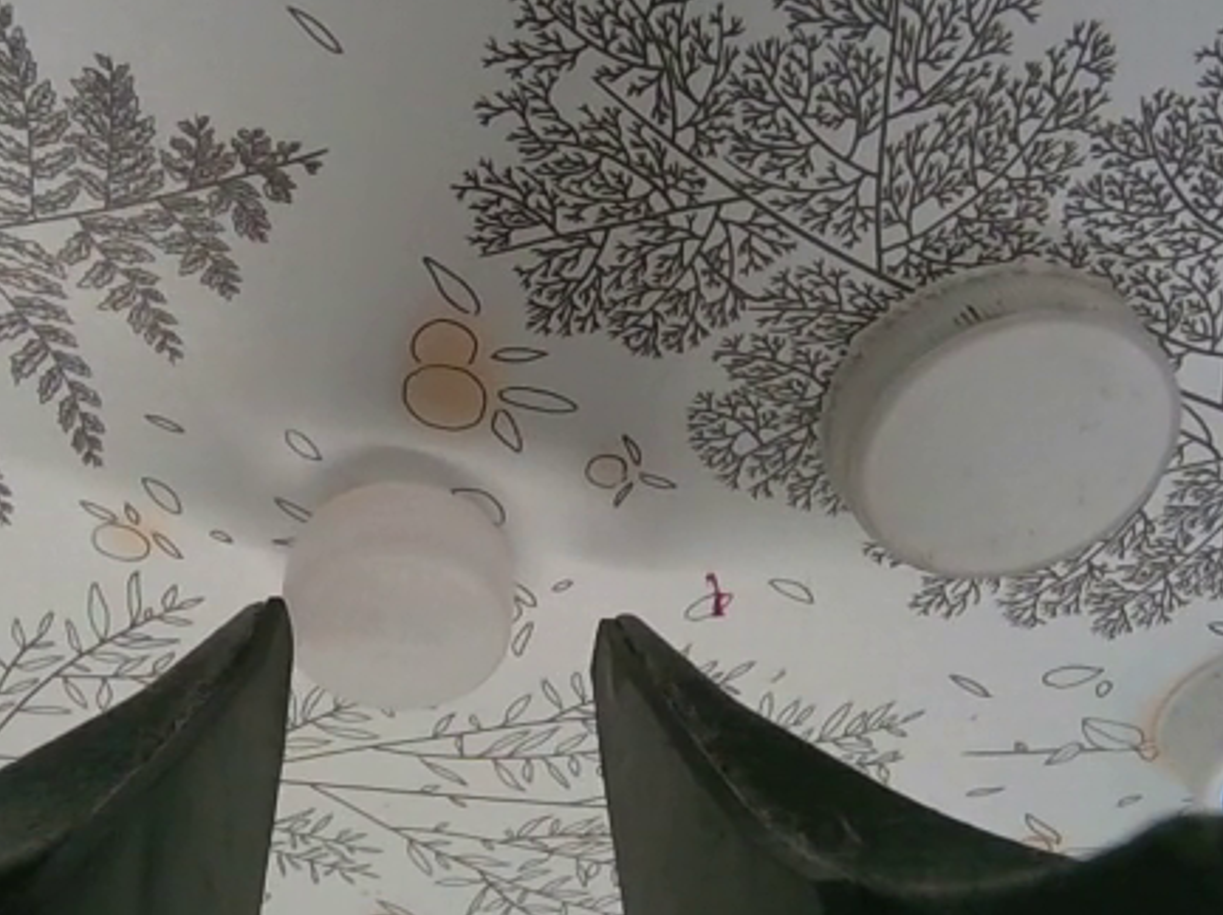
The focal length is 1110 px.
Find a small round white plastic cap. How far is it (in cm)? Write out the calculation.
Position in the image: (399, 577)
Endpoints: (286, 595), (512, 595)
Size in the image = 512 - 286 = 226 px
True size ≈ 3.0 cm
Distance from the camera = focal length * true size / size in the image = 1110 * 3.0 / 226 = 14.7 cm
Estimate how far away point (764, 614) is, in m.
0.164
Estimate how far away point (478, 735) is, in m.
0.181
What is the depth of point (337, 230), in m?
0.131
